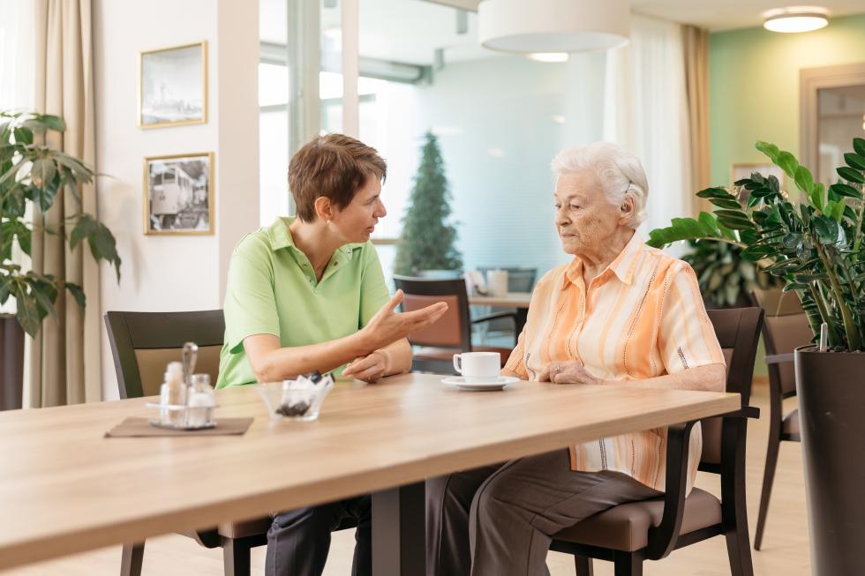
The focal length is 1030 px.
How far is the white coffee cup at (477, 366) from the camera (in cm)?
203.7
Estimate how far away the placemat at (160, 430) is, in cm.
148.6
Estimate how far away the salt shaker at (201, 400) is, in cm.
149.6
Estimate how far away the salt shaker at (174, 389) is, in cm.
152.3
